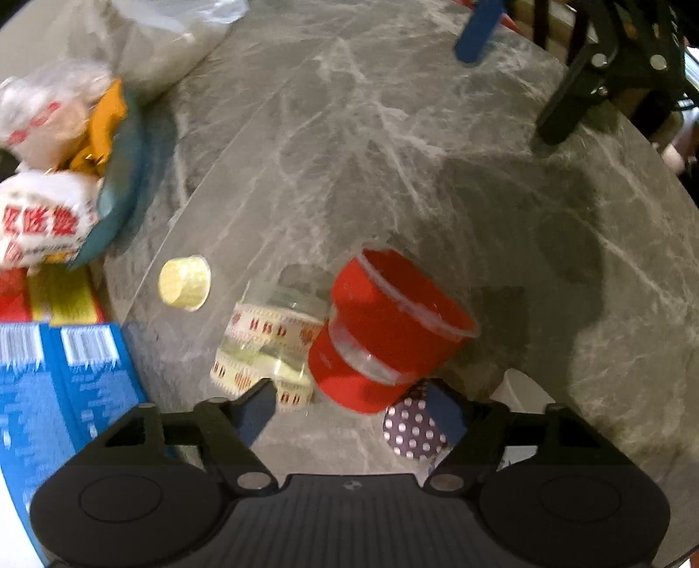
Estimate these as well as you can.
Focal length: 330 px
Let me know the depth of the spot at x=550, y=323. Use centimetres. Answer in JSON. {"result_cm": 16.1}
dist the spot at x=153, y=380 to the spot at x=125, y=303 (centimetres)? Answer in JSON. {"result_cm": 10.7}
Depth estimate for the spot at x=104, y=349, please. Use centimetres. Answer in JSON. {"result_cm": 30.4}
How much farther from the viewer is the spot at x=153, y=380 than the spot at x=208, y=183 (centimetres)? Answer in JSON. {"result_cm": 4.2}
Of the spot at x=482, y=365 and the spot at x=592, y=103, is the latter farther from the camera? Answer in JSON. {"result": false}
So how far away from us is the spot at x=125, y=303 in this picture (centimetres)? Answer in JSON. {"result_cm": 33.1}
I want to know how far the spot at x=550, y=323 is from the spot at x=482, y=365. Use centimetres. Answer in JSON. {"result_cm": 4.8}
